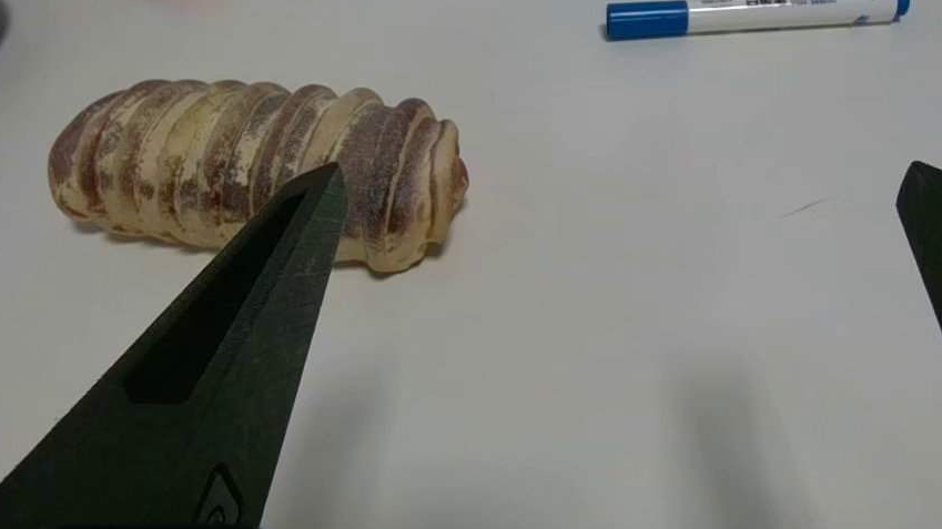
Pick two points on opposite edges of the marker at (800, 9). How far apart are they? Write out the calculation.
Real size ≈ 15.0 cm
Edges: (605, 21), (909, 3)
Size in the image = √((909 - 605)² + (21 - 3)²) = 305 px
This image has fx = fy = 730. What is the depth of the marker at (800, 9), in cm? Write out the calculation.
Distance = focal length · real size / size in the image = 730 · 15.0 / 305 = 35.9 cm
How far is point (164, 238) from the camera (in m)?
0.259
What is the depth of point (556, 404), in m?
0.207
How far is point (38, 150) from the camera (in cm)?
31.4
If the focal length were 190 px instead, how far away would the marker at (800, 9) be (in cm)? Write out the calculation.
Distance = focal length · real size / size in the image = 190 · 15.0 / 305 = 9.3 cm
